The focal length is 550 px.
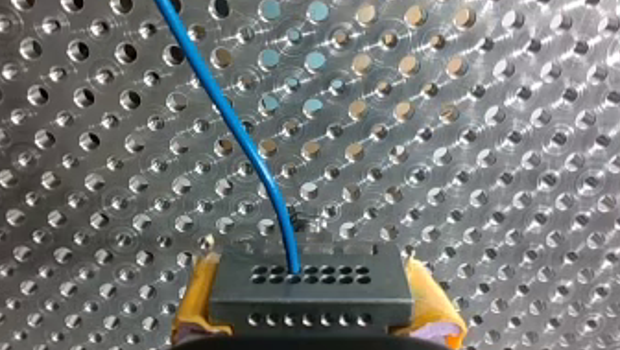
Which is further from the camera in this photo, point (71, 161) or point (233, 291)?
point (71, 161)

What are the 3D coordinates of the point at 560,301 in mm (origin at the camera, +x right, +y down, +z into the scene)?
(130, 66, 290)

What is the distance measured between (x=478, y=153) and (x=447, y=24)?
0.06m

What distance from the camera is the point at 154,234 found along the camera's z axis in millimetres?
273

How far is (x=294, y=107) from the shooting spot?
0.819 feet

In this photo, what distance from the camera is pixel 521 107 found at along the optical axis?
0.25 metres

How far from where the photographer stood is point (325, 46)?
24.0 cm

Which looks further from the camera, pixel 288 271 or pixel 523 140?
pixel 523 140

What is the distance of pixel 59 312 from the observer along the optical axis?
0.29 m

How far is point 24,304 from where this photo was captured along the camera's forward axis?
288mm

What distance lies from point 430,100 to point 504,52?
0.118 feet

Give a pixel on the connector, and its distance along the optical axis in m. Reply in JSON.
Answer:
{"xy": [310, 288], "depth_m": 0.111}

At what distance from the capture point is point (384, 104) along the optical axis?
249 millimetres

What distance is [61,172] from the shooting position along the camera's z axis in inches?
10.23

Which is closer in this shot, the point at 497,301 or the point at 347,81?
the point at 347,81

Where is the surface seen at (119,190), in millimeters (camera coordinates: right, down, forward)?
(-91, 8, 264)

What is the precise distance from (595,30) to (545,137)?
1.91 inches

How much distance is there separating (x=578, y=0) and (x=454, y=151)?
79mm
